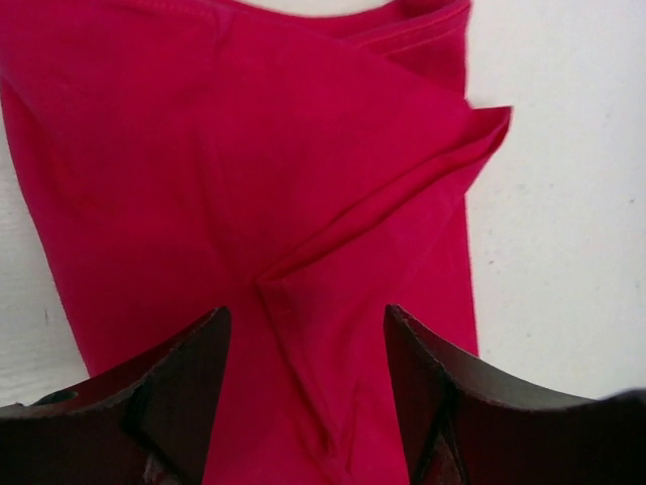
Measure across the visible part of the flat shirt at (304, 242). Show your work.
Real size ≈ 21.1 cm
Edges: (42, 242), (467, 242)
Size in pixels = 467 − 42 = 425 px
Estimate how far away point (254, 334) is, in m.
0.183
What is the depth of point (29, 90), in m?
0.134
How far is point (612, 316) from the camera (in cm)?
34.4
